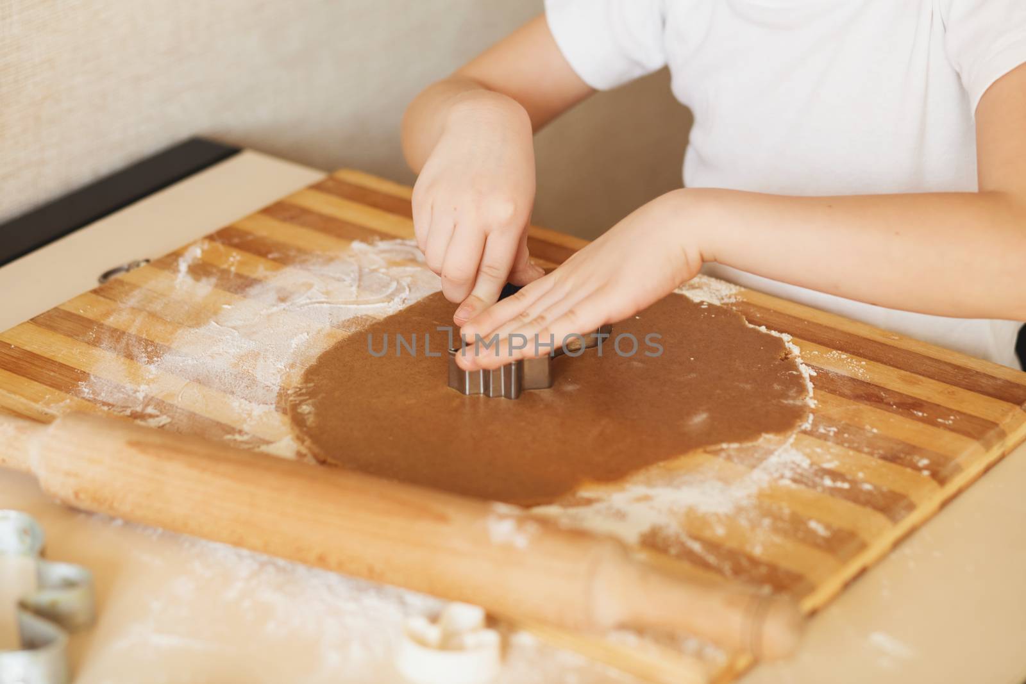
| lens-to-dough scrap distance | 867 mm |
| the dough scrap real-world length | 290 mm |
